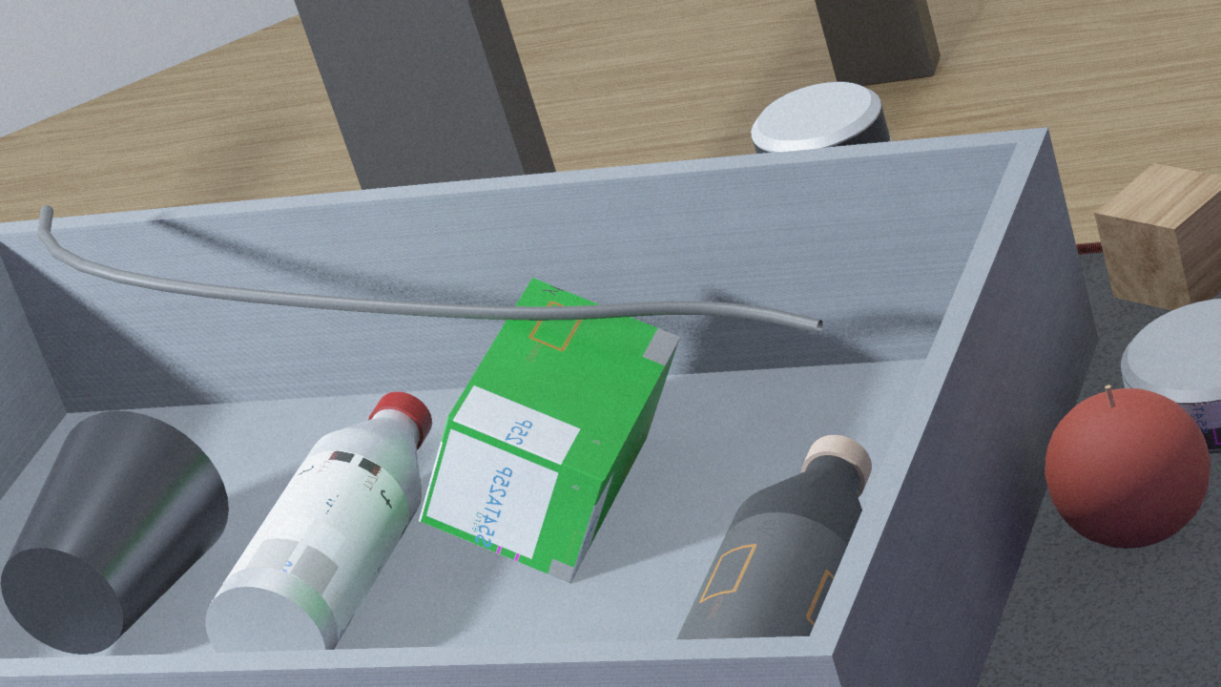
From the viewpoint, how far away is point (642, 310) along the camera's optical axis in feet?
5.206

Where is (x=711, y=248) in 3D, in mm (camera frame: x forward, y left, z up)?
(1647, -50, 47)

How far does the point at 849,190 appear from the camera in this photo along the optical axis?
160.2 cm

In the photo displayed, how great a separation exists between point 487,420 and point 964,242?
0.252 meters

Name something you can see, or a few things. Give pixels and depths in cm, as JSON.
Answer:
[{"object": "bottle", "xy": [325, 536], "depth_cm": 155.3}]

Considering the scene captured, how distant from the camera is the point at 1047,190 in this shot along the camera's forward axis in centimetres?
155.5

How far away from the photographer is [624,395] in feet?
5.140

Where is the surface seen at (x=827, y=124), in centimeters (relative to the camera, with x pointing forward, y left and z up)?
(162.3, -10.6, 10.7)

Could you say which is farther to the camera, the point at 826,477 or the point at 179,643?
the point at 179,643

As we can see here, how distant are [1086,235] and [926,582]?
2.284m

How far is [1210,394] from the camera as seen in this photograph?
1.491m

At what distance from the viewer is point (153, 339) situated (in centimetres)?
179.6

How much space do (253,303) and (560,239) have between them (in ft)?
0.619

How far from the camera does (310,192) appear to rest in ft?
13.888

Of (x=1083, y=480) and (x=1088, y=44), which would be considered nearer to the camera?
(x=1083, y=480)

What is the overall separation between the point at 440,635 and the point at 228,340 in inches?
11.57

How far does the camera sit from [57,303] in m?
1.803
